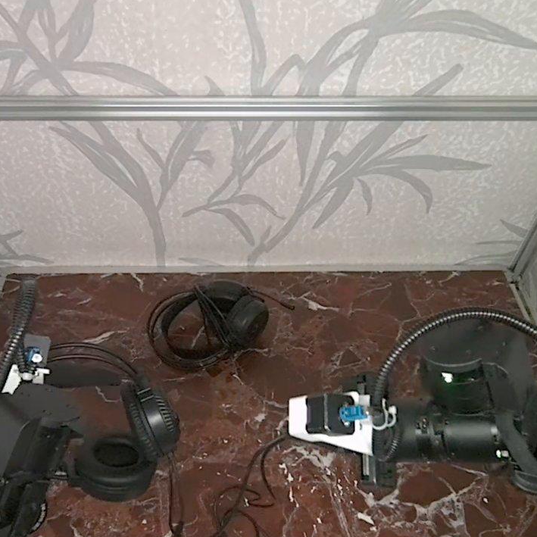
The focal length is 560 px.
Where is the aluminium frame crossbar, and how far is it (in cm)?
(536, 110), 95.8 cm
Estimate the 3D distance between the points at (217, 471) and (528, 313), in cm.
77.9
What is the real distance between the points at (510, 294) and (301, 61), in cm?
69.0
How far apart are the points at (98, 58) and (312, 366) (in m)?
0.66
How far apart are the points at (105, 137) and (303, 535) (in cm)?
77.2
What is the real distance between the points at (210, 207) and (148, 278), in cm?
21.1
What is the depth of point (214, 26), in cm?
88.7
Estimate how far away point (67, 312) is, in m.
1.16
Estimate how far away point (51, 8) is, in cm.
86.0
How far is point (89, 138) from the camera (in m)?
1.03
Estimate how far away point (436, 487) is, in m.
0.93
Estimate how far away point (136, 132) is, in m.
1.03
